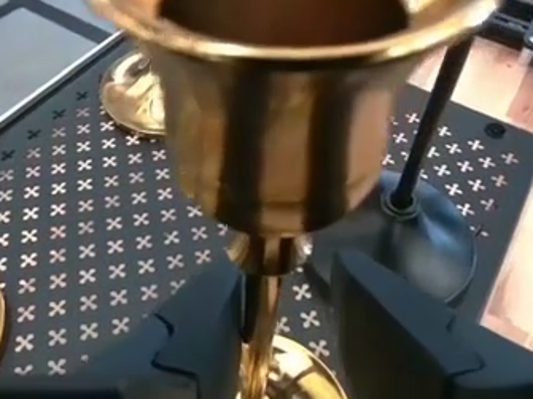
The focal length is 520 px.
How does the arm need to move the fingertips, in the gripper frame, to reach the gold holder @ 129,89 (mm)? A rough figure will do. left: 66 / up: 14 / forward: 153
